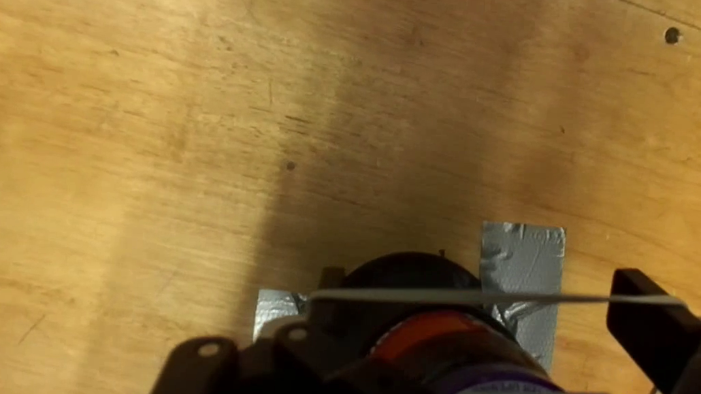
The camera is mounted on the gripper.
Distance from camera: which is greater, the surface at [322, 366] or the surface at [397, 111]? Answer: surface at [397, 111]
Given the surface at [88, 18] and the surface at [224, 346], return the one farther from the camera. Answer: surface at [88, 18]
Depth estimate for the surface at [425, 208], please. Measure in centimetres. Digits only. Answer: 26.5
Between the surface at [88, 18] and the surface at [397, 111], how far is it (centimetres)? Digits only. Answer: 15.5
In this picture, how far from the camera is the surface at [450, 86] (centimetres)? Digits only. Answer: 26.4
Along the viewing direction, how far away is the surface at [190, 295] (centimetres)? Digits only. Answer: 25.7
